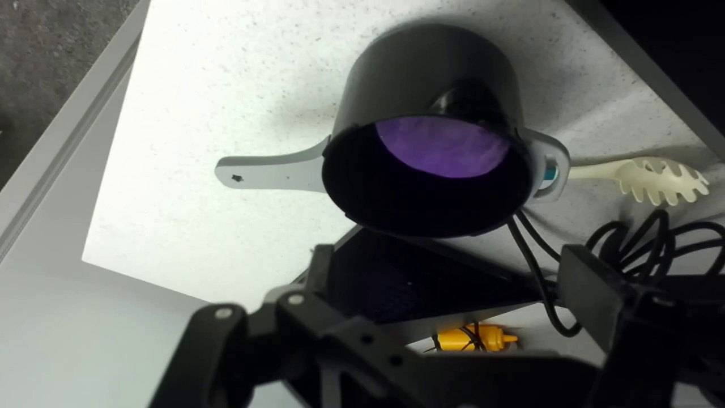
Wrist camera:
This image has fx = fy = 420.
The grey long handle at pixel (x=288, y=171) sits 25 cm from the camera.
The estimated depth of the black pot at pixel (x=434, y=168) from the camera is 23 cm.
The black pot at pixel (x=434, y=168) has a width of 12 cm.
